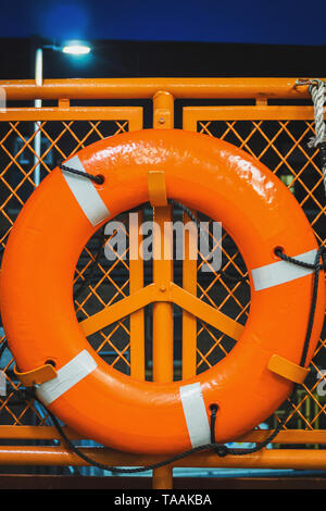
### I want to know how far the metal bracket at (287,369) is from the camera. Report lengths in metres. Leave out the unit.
1.19

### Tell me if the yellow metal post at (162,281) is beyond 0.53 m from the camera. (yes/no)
yes

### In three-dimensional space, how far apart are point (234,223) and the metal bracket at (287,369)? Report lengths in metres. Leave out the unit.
0.31

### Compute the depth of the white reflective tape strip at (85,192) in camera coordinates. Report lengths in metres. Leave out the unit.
1.23

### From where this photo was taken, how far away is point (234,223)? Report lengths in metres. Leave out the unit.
1.23

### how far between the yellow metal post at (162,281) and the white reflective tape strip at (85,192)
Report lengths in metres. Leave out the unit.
0.25

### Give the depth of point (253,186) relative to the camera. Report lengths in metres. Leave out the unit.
1.21

